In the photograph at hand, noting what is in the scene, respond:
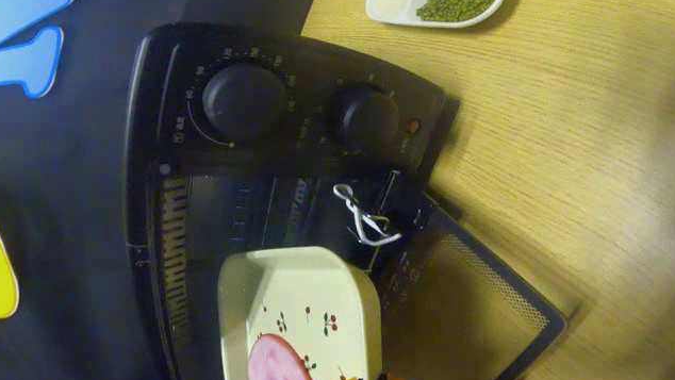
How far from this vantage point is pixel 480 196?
0.200 metres

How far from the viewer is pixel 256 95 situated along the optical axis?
0.135m

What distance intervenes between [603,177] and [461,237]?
0.084 m

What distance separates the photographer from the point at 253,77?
132 mm

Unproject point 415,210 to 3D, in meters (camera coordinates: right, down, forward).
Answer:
(0.046, 0.013, 0.196)

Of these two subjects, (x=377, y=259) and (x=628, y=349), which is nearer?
(x=628, y=349)

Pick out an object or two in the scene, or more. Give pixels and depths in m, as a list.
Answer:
- cream dish [300,329]: 0.175 m
- open door [471,318]: 0.152 m

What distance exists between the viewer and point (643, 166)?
0.112m

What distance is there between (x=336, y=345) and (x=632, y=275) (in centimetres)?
15.2

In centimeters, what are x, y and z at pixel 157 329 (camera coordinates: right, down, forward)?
(-11.7, 9.3, 17.6)

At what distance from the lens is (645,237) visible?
0.109m

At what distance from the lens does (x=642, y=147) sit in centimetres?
11.3

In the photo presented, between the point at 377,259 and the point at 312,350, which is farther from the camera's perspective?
the point at 377,259

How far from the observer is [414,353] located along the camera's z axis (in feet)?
0.608

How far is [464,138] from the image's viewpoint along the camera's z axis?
8.37 inches

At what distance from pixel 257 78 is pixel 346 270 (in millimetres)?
99

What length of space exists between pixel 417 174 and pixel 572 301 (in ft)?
0.464

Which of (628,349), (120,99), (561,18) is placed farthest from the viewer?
(120,99)
